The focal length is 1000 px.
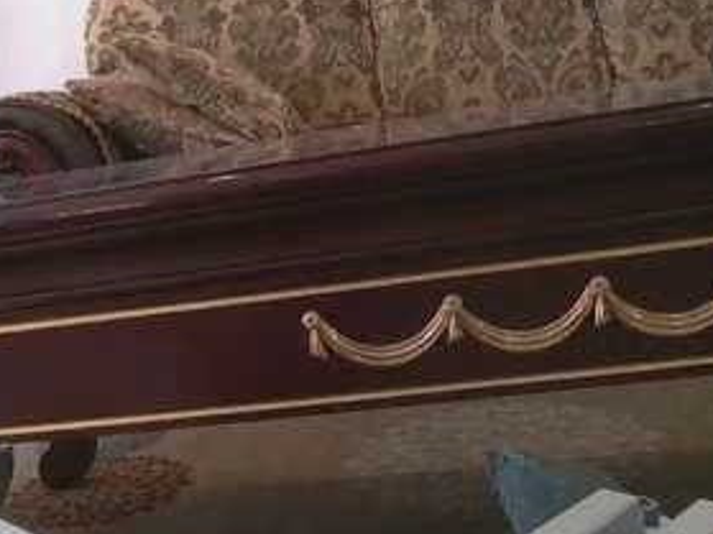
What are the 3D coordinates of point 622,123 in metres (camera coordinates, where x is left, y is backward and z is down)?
(-0.184, -0.738, -0.102)

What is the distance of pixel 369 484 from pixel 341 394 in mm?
688

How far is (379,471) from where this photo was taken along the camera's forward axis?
151.5cm

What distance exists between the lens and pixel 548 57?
8.059ft

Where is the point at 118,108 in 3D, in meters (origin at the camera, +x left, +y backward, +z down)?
(0.498, -2.043, -0.333)

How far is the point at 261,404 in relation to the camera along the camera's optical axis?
0.826m

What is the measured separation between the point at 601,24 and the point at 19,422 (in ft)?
6.469

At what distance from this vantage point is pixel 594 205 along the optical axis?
2.551 ft

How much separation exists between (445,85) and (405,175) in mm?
1759

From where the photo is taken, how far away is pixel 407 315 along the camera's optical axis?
2.642 feet

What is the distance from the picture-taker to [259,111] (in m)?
2.096

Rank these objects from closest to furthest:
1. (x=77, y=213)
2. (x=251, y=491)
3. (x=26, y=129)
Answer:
(x=77, y=213) < (x=251, y=491) < (x=26, y=129)

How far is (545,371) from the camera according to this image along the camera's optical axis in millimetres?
809

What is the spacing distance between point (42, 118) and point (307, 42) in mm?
771

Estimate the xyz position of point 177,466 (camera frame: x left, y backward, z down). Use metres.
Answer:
(0.298, -1.640, 0.329)

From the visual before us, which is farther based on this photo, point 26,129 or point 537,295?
point 26,129

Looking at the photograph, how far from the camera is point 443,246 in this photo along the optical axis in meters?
0.791

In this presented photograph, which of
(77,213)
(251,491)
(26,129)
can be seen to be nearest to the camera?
(77,213)

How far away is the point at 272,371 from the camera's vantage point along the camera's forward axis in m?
0.821

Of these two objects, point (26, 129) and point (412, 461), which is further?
point (26, 129)

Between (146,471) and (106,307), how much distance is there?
0.876 meters

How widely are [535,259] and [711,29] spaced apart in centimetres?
181.8
